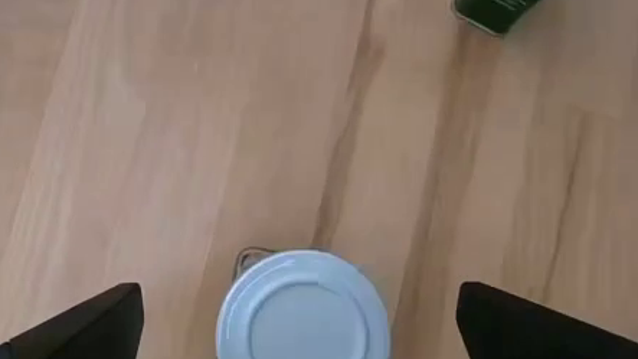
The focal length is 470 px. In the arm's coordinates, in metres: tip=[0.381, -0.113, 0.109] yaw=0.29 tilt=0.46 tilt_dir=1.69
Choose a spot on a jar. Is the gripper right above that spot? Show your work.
Jar: pixel (306, 338)
Spot straight below the gripper: (291, 307)
Offset right in the image ≈ 0.003 m
Offset up in the image ≈ -0.007 m
Image right, in the arm's axes = (cos(yaw), sin(yaw)) = (cos(0.29), sin(0.29)) = (0.958, 0.286)
Image up, in the arm's axes = (-sin(yaw), cos(yaw)) = (-0.286, 0.958)
Move = offset right × image right + offset up × image up = 0.003 × (0.958, 0.286) + (-0.007) × (-0.286, 0.958) = (0.005, -0.006) m
Goal = tip + move = (0.381, -0.113) + (0.005, -0.006) = (0.386, -0.119) m
Distance to move = √(0.005² + (-0.006)²) = 0.008 m
Lined up (within 0.02 m)? 0.008 < 0.02, so yes
